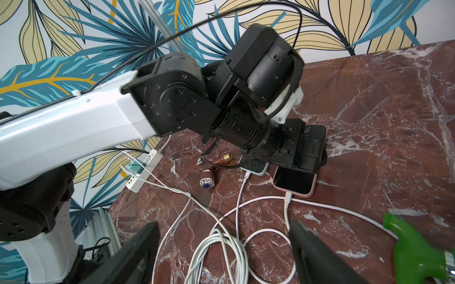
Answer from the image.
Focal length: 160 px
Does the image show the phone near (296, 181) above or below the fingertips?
above
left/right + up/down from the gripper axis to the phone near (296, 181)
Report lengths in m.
right: 0.134 m, then down: 0.111 m
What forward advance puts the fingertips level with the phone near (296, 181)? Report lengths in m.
about 0.172 m
